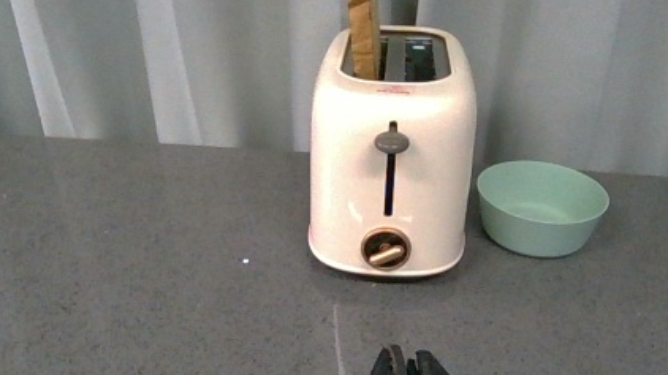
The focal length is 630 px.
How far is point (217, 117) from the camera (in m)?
0.752
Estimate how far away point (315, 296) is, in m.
0.520
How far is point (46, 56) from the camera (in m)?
0.714
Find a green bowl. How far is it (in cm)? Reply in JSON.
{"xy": [537, 201], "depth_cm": 64.2}
